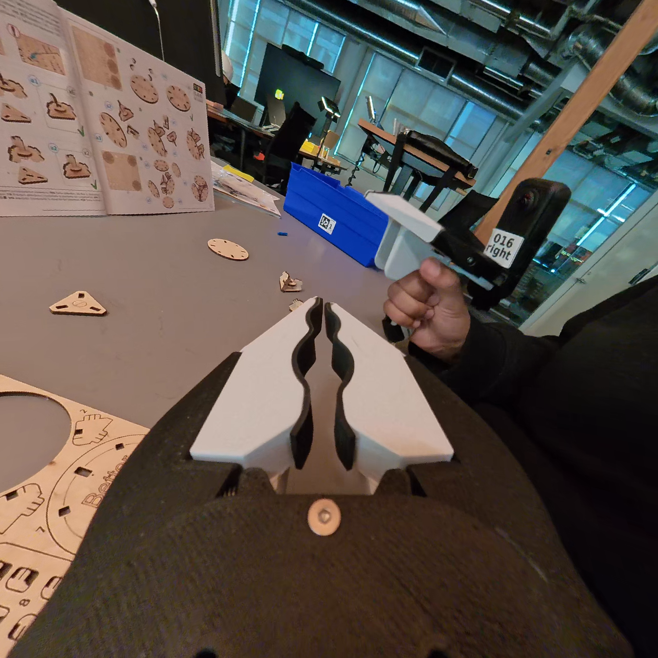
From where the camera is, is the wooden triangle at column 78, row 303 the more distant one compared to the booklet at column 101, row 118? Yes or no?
No.
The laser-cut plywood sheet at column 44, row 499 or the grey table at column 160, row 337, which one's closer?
The laser-cut plywood sheet.
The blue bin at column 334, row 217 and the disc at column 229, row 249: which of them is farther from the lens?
The blue bin.
